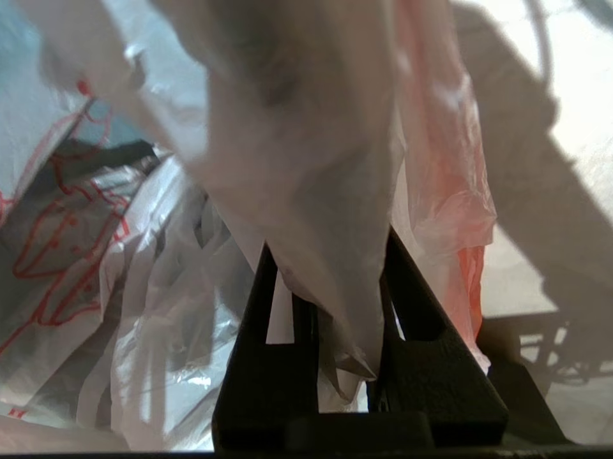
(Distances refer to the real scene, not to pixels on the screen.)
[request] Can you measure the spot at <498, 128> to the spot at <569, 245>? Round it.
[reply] roughly 19 cm
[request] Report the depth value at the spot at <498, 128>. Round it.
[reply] roughly 42 cm
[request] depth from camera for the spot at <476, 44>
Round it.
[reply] roughly 38 cm
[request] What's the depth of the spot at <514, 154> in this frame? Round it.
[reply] roughly 44 cm
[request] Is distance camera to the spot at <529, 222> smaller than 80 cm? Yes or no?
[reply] yes
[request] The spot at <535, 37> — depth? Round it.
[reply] roughly 37 cm
